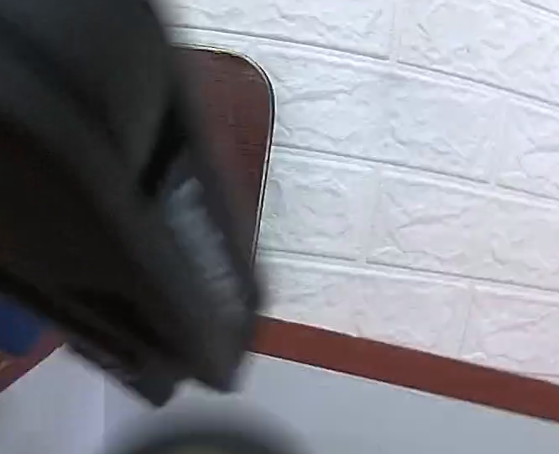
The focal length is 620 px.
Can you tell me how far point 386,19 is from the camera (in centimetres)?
40.0

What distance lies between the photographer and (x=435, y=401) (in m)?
0.225

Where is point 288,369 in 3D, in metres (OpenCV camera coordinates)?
(0.004, 0.054, 0.233)

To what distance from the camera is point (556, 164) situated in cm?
43.8

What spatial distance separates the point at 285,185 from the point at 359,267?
76 mm

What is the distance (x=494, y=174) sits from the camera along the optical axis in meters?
0.431

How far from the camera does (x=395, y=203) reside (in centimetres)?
42.2

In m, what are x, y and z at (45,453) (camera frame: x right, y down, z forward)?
(-0.087, 0.083, 0.209)

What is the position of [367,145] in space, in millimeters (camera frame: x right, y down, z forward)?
(59, -55, 412)

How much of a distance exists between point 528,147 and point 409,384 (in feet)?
0.893

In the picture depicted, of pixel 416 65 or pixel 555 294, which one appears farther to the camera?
pixel 555 294

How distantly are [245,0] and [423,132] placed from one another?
14.6 cm

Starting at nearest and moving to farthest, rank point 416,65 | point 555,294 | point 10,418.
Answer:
point 10,418 < point 416,65 < point 555,294

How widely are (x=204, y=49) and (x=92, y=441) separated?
0.802ft

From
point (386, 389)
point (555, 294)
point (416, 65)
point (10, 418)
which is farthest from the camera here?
point (555, 294)

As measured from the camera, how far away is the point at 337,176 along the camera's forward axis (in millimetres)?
413

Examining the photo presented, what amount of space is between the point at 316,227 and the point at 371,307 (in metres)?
0.070

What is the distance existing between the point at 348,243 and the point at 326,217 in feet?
0.079

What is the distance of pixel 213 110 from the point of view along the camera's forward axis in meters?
0.374

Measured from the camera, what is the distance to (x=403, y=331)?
0.438 metres

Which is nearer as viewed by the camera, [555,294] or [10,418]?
[10,418]

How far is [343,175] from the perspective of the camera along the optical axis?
1.355 ft
